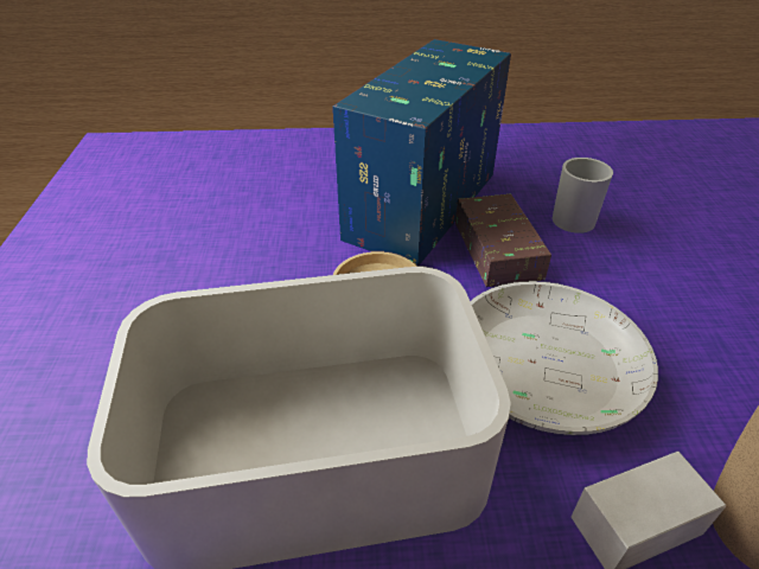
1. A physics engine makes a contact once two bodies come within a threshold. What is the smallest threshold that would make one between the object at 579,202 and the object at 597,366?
around 133 millimetres
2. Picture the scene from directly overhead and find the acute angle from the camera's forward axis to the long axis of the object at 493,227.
around 10°
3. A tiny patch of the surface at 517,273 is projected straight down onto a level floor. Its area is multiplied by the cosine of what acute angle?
around 90°
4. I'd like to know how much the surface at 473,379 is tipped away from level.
around 90°
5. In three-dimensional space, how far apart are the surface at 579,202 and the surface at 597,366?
around 219 millimetres
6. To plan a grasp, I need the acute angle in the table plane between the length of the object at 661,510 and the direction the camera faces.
around 69°
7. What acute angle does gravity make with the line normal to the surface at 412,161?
around 90°
